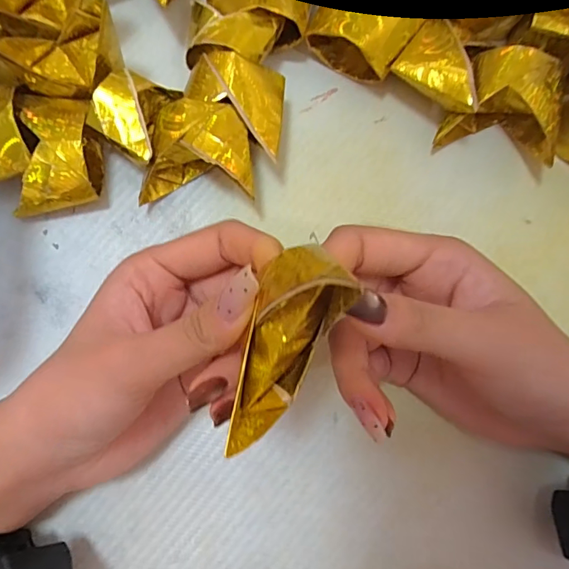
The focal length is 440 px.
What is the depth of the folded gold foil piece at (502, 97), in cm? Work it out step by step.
Opposite edges: (435, 133), (557, 133)
Real size ≈ 6.2 cm
Size in the image = 557 - 435 = 122 px
Distance = focal length * real size / size in the image = 440 * 6.2 / 122 = 22.4 cm
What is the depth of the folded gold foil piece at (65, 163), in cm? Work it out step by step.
Opposite edges: (38, 95), (38, 216)
Real size ≈ 6.1 cm
Size in the image = 216 - 95 = 121 px
Distance = focal length * real size / size in the image = 440 * 6.1 / 121 = 22.2 cm
